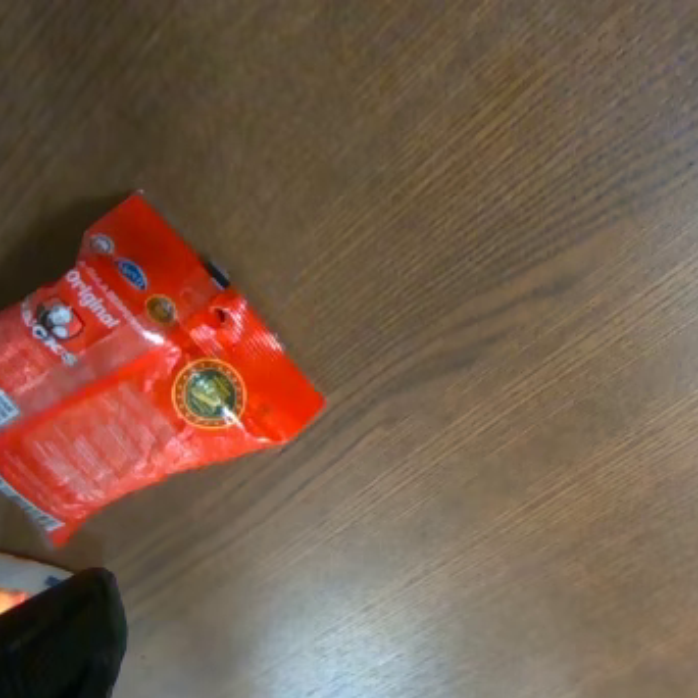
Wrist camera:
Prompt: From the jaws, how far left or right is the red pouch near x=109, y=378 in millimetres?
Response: Probably 128 mm to the left.

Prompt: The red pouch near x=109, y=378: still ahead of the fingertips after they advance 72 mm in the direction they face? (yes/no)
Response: yes

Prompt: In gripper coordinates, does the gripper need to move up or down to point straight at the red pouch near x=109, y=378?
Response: You'd move down.

